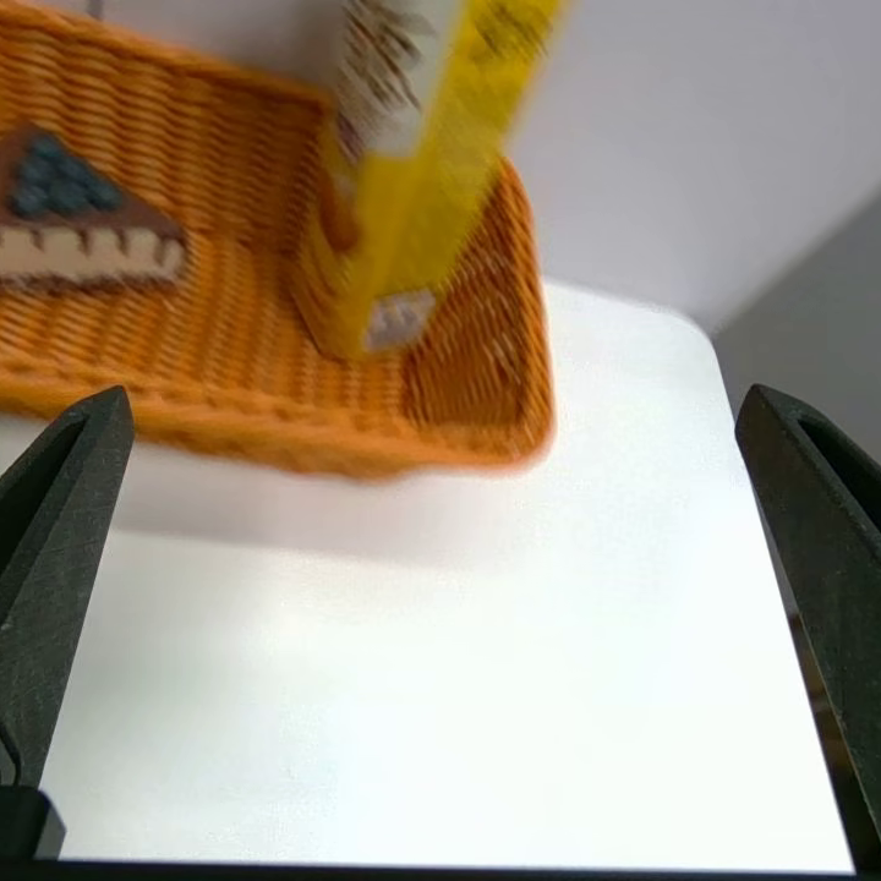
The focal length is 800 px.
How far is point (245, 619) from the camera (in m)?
0.334
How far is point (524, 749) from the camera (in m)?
0.343
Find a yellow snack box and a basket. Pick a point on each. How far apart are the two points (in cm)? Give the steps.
Yellow snack box: at (441, 56), depth ≈ 25.9 cm
Basket: at (191, 126), depth ≈ 38.2 cm
Gap across the image ≈ 11.2 cm
Depth gap = 38.2 − 25.9 = 12.3 cm
Straight-line distance = √(gap across the image² + depth gap²) = √(11.2² + 12.3²) = 16.6 cm
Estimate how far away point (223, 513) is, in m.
0.355
